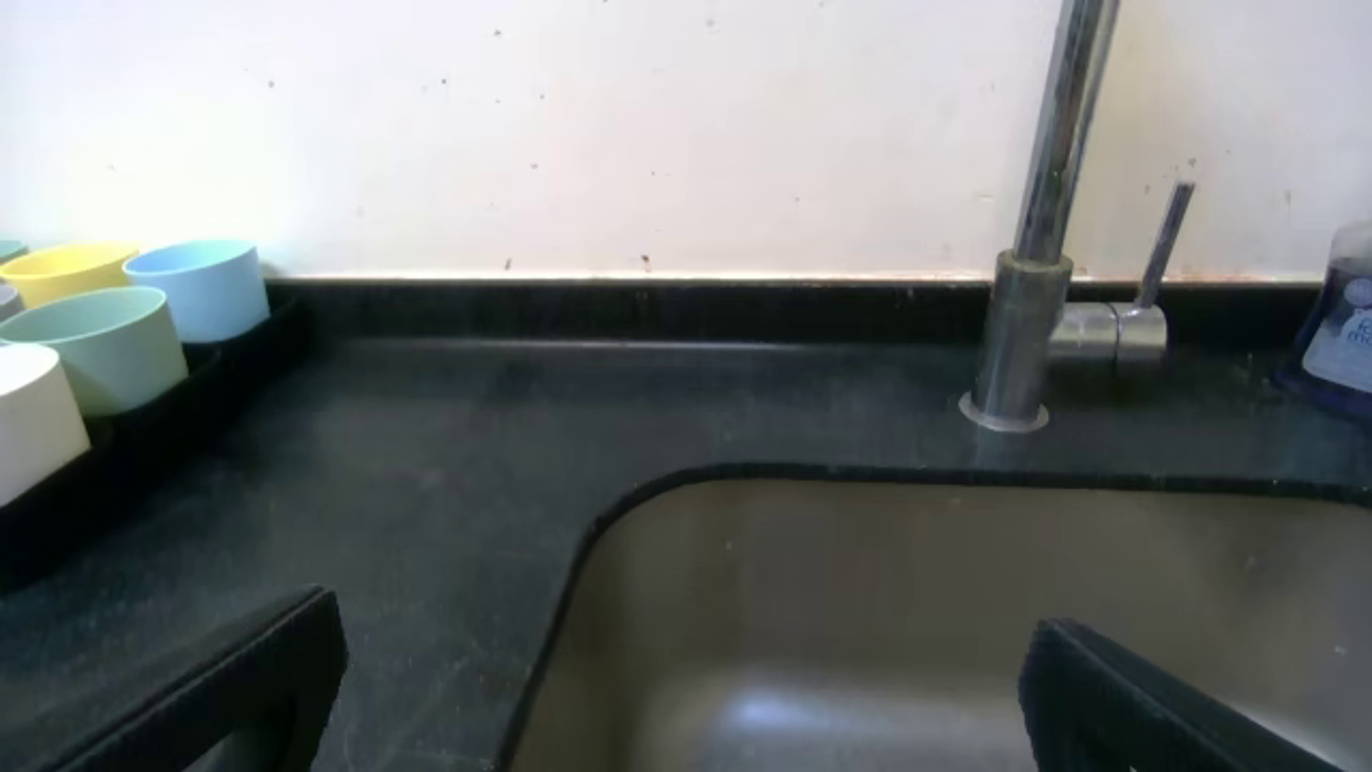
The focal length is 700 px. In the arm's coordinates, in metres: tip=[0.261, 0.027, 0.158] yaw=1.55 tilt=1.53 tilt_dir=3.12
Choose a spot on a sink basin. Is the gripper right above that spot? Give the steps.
Sink basin: at (802, 614)
Spot straight below the gripper: below the picture
Gap right in the picture ≈ 0.046 m
Gap up in the picture ≈ 0.216 m
Picture right, in the arm's axes = (cos(yaw), sin(yaw)) = (cos(1.55), sin(1.55)) = (0.021, 1.000)
Picture up, in the arm's axes = (-sin(yaw), cos(yaw)) = (-1.000, 0.021)
Move = gap right · picture right + gap up · picture up = 0.046 · (0.021, 1.000) + 0.216 · (-1.000, 0.021) = (-0.215, 0.051) m
New position = tip + move = (0.261, 0.027) + (-0.215, 0.051) = (0.046, 0.078) m
Distance to move = √((-0.215)² + 0.051²) = 0.221 m
Lined up (within 0.02 m)? 0.221 ≥ 0.02, so no
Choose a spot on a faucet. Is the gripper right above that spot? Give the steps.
Faucet: at (1045, 329)
Spot straight below the gripper: below the picture
Gap right in the picture ≈ 0.180 m
Gap up in the picture ≈ 0.274 m
Picture right, in the arm's axes = (cos(yaw), sin(yaw)) = (cos(1.55), sin(1.55)) = (0.021, 1.000)
Picture up, in the arm's axes = (-sin(yaw), cos(yaw)) = (-1.000, 0.021)
Move = gap right · picture right + gap up · picture up = 0.180 · (0.021, 1.000) + 0.274 · (-1.000, 0.021) = (-0.270, 0.186) m
New position = tip + move = (0.261, 0.027) + (-0.270, 0.186) = (-0.009, 0.213) m
Distance to move = √((-0.270)² + 0.186²) = 0.328 m
Lined up (within 0.02 m)? 0.328 ≥ 0.02, so no
